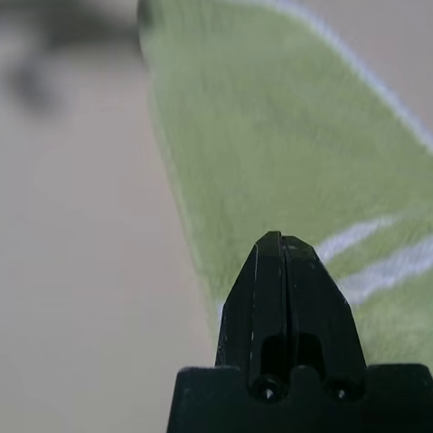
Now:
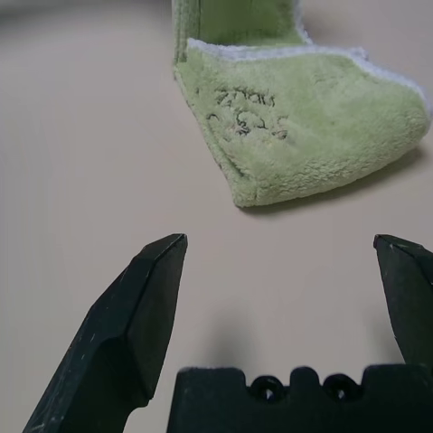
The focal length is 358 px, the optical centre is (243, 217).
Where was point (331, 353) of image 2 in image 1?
out of view
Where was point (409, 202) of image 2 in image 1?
out of view
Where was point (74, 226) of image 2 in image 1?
out of view
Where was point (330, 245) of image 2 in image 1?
out of view
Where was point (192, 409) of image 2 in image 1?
on the gripper
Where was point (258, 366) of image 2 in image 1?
out of view
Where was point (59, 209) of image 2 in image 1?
out of view
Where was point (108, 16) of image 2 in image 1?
[70, 68]
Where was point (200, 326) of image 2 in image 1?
out of view
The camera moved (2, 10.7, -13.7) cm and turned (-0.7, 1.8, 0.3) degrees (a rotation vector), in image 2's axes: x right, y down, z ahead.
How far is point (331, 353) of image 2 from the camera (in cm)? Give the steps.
Match in image 1: out of view, so can't triangulate
Depth ≈ 16.2 cm
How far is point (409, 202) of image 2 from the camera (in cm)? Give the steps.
Match in image 1: out of view, so can't triangulate
Depth ≈ 22.1 cm
